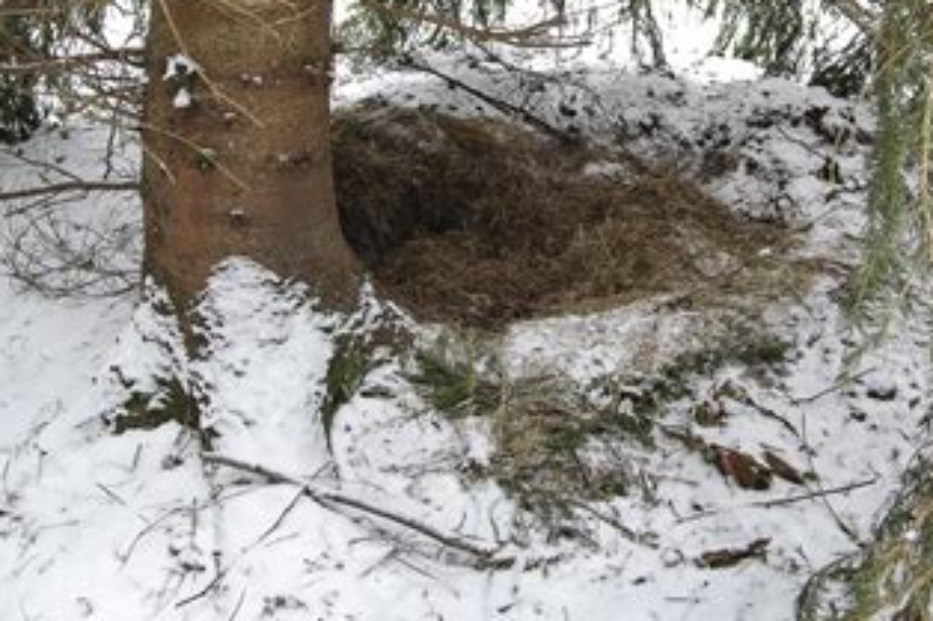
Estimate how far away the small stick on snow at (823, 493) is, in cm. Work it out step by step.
Opposite edges: (753, 505), (878, 480)
Physical size ≈ 35.7 cm
Apparent size = √((878 − 753)² + (505 − 480)²) = 127 px
Focal length ≈ 1150 px
Depth = focal length × physical size / apparent size = 1150 × 35.7 / 127 = 323.3 cm
